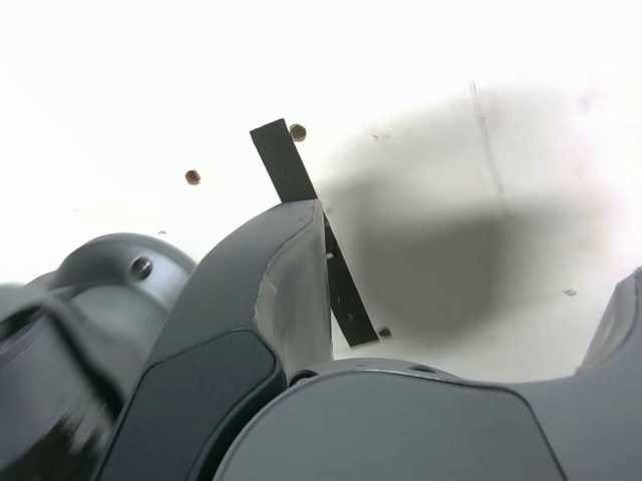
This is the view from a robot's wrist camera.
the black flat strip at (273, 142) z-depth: 8 inches.
